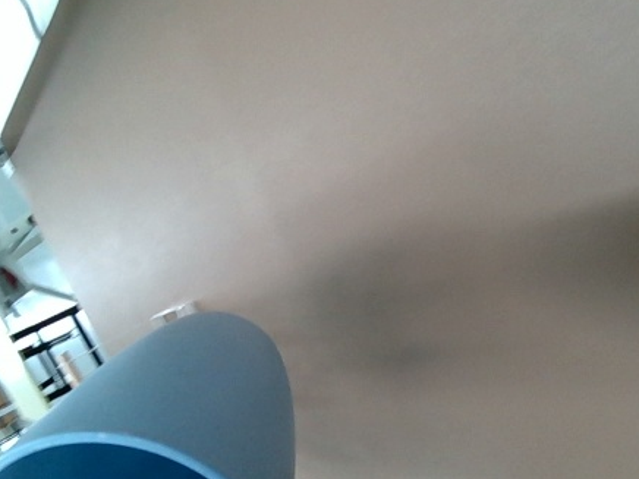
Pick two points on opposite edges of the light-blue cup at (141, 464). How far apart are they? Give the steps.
Real span ≈ 7.0 cm
Opposite edges: (3, 456), (294, 474)
Span in the image = √((294 − 3)² + (474 − 456)²) = 292 px
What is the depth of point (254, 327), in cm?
20.8
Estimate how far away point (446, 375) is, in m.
0.505
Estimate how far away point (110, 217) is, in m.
0.884
